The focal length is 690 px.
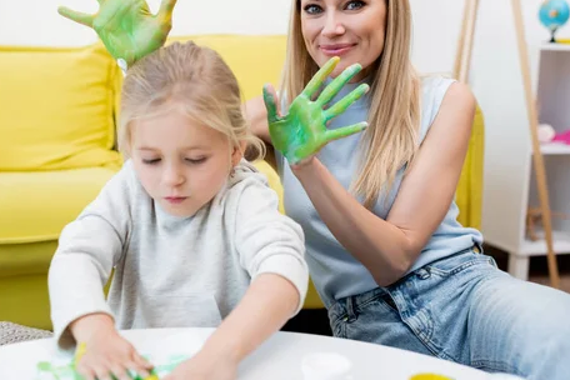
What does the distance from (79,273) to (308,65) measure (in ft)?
2.16

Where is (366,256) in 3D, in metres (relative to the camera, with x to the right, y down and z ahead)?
(0.13, 0.11, 1.10)

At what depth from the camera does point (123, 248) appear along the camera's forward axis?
38.0 inches

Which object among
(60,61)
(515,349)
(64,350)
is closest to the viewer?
(64,350)

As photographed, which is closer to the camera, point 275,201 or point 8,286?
point 275,201

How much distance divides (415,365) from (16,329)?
0.62m

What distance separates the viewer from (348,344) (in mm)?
796

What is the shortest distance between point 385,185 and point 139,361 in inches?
23.4

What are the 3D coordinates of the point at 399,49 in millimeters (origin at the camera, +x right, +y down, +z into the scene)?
(205, -252, 1231)

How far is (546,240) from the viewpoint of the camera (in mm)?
2536

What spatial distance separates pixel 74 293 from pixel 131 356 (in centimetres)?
12

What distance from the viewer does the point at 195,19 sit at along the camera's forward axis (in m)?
2.64

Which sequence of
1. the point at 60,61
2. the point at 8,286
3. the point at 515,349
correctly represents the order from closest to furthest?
the point at 515,349, the point at 8,286, the point at 60,61

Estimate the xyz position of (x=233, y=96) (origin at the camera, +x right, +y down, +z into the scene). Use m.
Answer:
(-0.07, -0.13, 0.93)

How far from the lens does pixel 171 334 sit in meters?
0.80

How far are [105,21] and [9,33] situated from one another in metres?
1.61

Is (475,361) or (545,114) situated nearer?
(475,361)

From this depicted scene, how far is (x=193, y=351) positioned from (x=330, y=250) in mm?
511

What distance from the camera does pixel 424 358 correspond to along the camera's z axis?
2.50 feet

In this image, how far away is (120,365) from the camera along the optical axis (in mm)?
708

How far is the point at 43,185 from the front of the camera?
1768 mm

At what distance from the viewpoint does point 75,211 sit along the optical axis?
1707 millimetres
